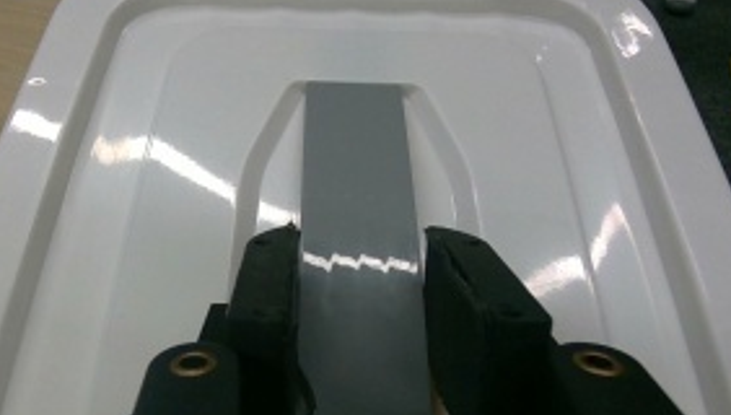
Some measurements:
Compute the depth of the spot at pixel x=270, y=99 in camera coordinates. Maybe 7.8 inches.
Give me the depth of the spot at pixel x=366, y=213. Its depth is about 6.3 inches.
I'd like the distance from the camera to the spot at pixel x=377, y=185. Roughly 6.6 inches.
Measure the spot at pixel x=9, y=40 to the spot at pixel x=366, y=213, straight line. ~15.4 inches
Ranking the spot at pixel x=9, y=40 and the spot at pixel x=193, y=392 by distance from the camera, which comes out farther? the spot at pixel x=9, y=40
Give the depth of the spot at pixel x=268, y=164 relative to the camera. About 7.3 inches from the camera.
